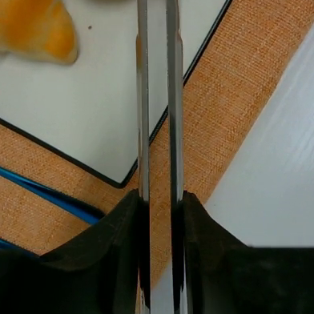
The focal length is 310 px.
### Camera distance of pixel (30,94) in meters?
0.183

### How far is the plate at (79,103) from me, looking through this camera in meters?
0.183

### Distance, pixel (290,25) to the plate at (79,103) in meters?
0.130

